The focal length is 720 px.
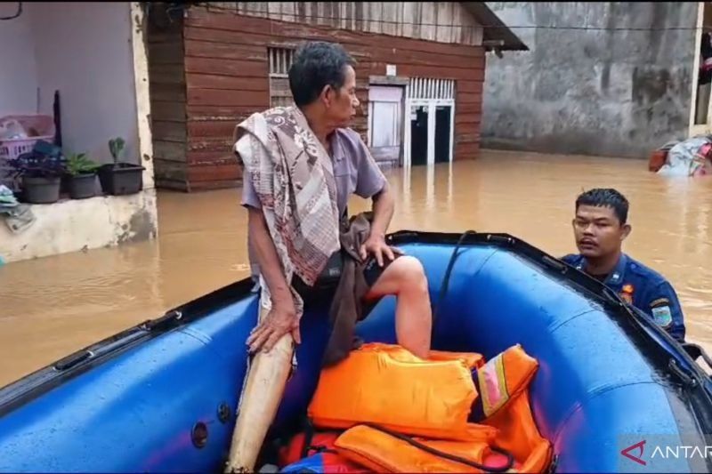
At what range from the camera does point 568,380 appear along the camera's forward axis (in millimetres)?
1852

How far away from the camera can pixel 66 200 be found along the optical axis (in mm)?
5477

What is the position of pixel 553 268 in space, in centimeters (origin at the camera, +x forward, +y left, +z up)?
(258, -71, -11)

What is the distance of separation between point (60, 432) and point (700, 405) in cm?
149

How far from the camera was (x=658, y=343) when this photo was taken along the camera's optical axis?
6.30 feet

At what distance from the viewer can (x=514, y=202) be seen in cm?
845

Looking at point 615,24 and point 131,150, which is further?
point 615,24

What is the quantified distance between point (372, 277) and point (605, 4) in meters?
15.2

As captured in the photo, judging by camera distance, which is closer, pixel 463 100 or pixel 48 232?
pixel 48 232

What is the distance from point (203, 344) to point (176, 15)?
7243mm

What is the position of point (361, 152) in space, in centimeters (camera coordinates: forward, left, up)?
(237, -2, 28)

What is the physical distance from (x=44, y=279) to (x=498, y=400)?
12.6 ft

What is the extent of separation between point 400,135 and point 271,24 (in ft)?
12.5

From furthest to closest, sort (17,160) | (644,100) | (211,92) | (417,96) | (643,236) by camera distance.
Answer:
(644,100) → (417,96) → (211,92) → (643,236) → (17,160)

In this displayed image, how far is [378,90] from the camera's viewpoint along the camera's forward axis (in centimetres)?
1191

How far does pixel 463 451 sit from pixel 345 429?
0.36 m

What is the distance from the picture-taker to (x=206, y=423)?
75.9 inches

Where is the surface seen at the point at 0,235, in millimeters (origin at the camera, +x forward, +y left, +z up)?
(5125, 2544, 13)

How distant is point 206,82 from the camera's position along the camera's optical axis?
351 inches

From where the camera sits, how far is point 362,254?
2318 mm

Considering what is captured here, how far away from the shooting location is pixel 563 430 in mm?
1731

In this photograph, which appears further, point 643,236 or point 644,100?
point 644,100

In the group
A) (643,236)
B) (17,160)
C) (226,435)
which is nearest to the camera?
(226,435)
